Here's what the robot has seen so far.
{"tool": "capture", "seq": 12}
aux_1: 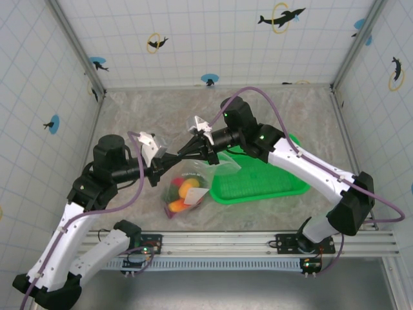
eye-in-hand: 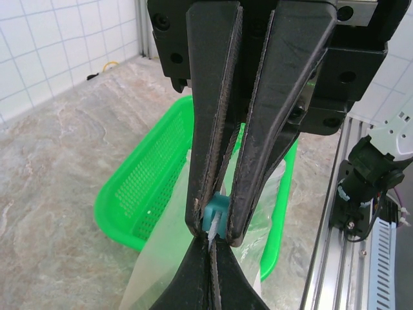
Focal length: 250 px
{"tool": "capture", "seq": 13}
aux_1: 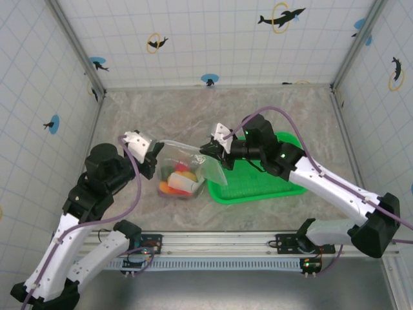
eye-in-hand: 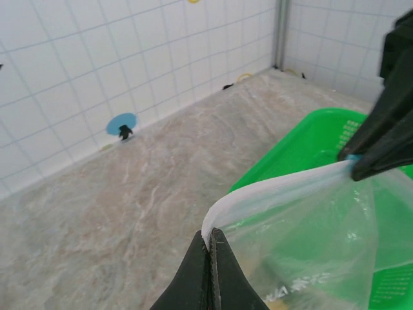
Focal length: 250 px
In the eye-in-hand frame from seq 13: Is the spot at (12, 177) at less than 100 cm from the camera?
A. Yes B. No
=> A
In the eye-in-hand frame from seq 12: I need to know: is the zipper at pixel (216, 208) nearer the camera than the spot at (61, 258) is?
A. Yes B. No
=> A
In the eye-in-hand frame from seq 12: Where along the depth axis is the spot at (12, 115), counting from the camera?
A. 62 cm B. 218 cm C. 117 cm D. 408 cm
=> A
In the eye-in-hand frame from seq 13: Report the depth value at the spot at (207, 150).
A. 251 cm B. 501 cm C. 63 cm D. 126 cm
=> C
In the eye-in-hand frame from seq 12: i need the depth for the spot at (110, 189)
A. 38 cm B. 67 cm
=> A
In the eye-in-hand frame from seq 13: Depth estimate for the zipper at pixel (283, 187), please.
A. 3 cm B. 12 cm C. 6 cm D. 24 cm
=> B
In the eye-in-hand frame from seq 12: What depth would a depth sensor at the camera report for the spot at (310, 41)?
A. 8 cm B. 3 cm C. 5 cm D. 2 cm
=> A
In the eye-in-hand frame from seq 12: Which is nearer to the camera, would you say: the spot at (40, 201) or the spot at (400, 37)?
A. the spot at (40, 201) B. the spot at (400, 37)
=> A
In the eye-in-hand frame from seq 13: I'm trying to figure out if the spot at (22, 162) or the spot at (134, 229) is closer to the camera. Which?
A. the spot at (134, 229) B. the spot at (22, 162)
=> A
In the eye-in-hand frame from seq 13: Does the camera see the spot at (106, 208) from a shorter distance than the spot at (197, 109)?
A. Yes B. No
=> A
